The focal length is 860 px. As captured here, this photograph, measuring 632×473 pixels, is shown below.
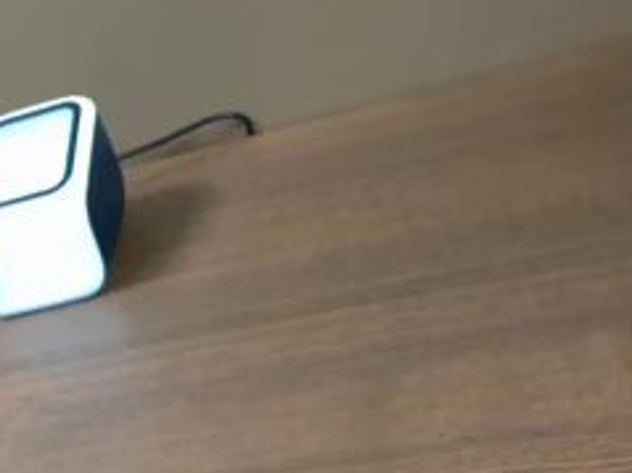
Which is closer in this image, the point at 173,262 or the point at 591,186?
the point at 591,186

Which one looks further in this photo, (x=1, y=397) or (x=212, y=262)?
(x=212, y=262)

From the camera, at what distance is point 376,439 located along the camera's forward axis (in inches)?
14.03

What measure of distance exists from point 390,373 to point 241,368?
0.075 metres

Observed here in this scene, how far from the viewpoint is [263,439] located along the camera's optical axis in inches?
14.75

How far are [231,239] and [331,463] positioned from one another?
20.1cm

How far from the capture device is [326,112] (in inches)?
25.00

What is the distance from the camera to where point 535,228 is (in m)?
0.443

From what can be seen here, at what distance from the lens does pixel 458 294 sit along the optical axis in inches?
16.47

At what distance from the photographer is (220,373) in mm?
420

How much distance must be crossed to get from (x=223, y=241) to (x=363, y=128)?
139 mm

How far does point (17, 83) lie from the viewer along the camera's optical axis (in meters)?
0.625

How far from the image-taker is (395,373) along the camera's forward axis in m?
0.386

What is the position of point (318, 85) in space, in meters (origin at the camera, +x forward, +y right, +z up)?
(0.622, 0.001, 0.111)

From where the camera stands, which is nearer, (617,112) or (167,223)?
(617,112)

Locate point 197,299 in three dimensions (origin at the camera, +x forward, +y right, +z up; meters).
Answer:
(0.480, -0.067, -0.034)

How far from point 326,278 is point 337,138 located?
0.526 feet

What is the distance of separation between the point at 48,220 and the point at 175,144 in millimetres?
181

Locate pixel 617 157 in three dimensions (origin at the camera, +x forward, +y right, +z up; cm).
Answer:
(47.4, 16.3, 4.4)

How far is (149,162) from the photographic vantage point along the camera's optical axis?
0.659 m

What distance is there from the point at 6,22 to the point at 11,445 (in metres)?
0.322

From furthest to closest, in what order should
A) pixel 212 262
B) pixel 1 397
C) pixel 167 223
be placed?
pixel 167 223, pixel 212 262, pixel 1 397

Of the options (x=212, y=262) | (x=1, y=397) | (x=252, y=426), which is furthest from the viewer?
(x=212, y=262)
